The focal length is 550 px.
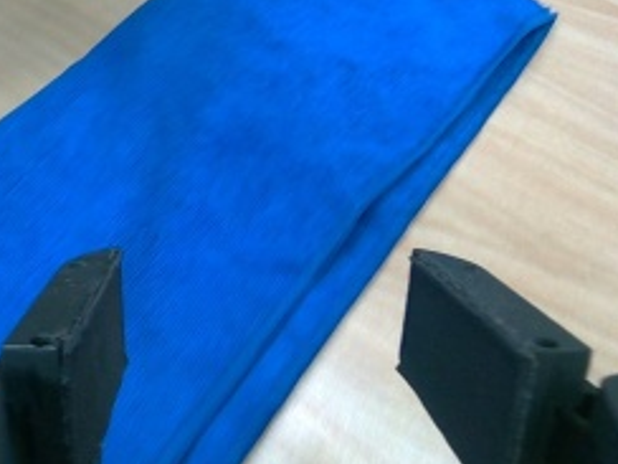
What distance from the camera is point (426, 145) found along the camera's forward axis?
0.221m

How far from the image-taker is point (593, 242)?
206 mm

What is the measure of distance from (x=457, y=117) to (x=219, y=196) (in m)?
0.100

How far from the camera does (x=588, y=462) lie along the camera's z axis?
7.1cm

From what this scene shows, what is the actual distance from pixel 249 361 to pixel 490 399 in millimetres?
101

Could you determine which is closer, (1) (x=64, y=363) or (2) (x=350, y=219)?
(1) (x=64, y=363)

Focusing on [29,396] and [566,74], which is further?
[566,74]

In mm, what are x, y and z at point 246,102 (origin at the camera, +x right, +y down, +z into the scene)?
(-26, -53, 227)

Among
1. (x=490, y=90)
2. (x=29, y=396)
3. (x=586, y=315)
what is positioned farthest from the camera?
(x=490, y=90)

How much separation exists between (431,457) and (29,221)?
155mm

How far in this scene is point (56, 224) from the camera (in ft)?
0.619

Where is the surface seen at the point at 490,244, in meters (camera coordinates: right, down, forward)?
(0.061, 0.005, 0.202)

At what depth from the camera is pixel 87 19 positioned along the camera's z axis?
25.3 cm

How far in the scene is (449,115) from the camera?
23.0cm

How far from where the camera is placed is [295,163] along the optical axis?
0.212m

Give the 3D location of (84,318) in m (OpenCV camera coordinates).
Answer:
(-0.031, 0.012, 0.071)

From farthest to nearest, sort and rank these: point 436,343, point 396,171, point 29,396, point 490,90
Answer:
point 490,90
point 396,171
point 436,343
point 29,396

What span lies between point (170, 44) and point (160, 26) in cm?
1.4

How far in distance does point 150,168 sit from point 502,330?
0.159 meters

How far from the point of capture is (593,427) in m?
0.070

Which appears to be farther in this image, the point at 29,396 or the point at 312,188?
the point at 312,188

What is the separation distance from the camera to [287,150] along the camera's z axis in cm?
21.5

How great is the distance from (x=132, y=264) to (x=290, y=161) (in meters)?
0.072
